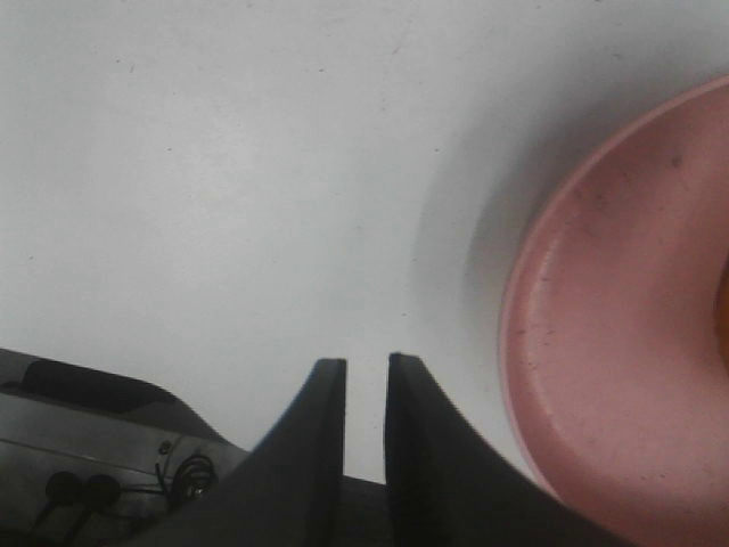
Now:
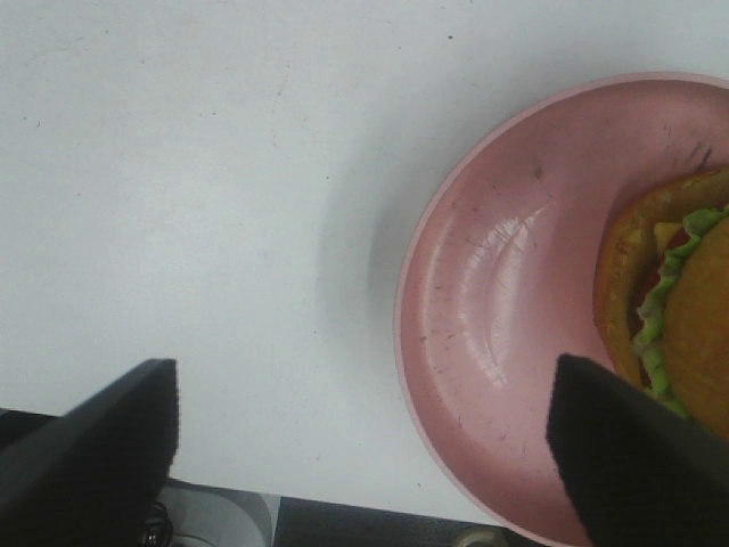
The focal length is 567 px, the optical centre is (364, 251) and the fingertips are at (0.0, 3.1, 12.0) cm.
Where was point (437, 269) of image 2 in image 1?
[547, 260]
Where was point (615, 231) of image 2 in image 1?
out of view
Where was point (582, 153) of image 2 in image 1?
out of view
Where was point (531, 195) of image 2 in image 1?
[663, 185]
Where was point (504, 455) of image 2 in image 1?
[591, 459]
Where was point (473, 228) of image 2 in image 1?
[594, 218]
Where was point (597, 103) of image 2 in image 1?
out of view
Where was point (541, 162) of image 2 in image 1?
[682, 149]
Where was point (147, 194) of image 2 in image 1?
[242, 154]
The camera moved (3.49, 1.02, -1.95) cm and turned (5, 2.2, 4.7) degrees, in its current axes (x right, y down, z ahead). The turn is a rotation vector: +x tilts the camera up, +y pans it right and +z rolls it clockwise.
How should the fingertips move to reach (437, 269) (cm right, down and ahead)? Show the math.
Same point in image 1: (547, 260)
Lens distortion: small
Corrected for the turn = (547, 260) rotated by (-5, -2.2, -4.7) degrees = (526, 295)
Shift in x = 526 - 437 = 89 px
Pixels from centre = 526 - 364 = 162 px
Depth = (focal length × move right - pixels from centre × move ahead) / shift = (567 × 3.49 - 162 × (-1.95)) / 89 = (1978.83 - (-315.9)) / 89 = 2294.73 / 89 = 25.8 cm
Right of the camera = (x - centre x) × depth / focal length = (437 - 364) × 25.8 / 567 = 3.3 cm
Down from the camera = (y - centre y) × depth / focal length = (269 - 251) × 25.8 / 567 = 0.8 cm
Offset = (right, down, depth) - fingertips = (3.3, 0.8, 25.8) - (0.0, 3.1, 12.0) = (3.3, -2.3, 13.8) cm
Would the fingertips close on that exact spot? no
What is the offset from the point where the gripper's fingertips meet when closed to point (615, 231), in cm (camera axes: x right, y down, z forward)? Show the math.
Same point in image 1: out of view, so can't triangulate
Depth ≈ 24.0 cm
Right of the camera = (x - centre x) × depth / focal length = (615 - 364) × 24.0 / 567 = 10.6 cm
Down from the camera = (y - centre y) × depth / focal length = (231 - 251) × 24.0 / 567 = -0.8 cm
Offset = (right, down, depth) - fingertips = (10.6, -0.8, 24.0) - (0.0, 3.1, 12.0) = (10.6, -3.9, 12.0) cm
Would the fingertips close on that exact spot? no
